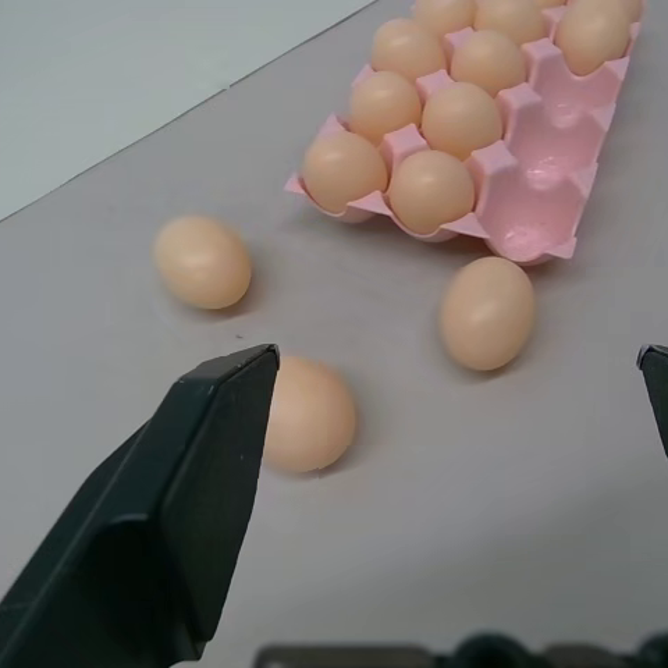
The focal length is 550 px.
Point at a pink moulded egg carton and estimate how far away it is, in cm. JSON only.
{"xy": [533, 177], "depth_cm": 27.3}
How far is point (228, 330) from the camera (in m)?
0.245
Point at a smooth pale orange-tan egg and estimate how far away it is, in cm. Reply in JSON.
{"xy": [430, 191], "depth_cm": 23.2}
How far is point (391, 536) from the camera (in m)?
0.191
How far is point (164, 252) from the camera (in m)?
0.231
